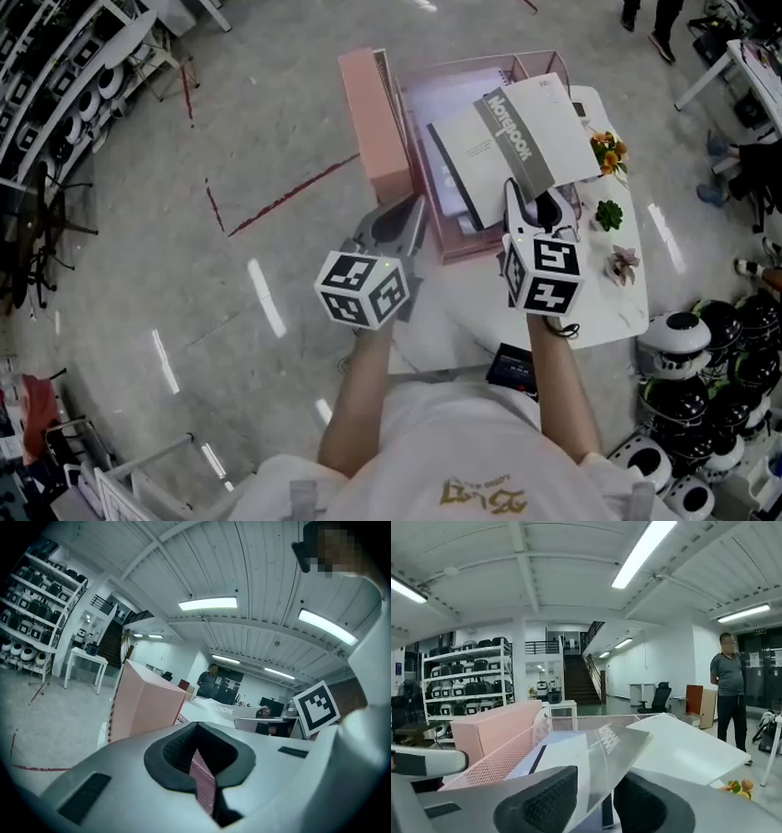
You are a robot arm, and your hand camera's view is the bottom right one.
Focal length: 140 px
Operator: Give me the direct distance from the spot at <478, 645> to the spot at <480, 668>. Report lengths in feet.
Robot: 1.6 ft
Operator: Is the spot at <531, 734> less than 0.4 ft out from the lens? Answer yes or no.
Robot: No
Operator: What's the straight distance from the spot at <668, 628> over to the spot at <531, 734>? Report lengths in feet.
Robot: 13.0 ft
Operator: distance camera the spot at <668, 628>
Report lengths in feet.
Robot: 10.6 ft
